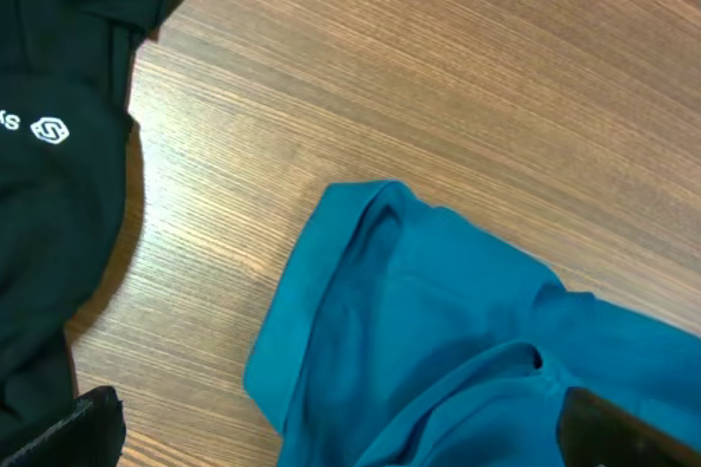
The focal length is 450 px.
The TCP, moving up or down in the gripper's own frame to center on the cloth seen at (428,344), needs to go 12.3 centimetres down.
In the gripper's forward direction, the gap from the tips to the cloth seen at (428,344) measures 18.1 centimetres.
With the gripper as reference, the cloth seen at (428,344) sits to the right.
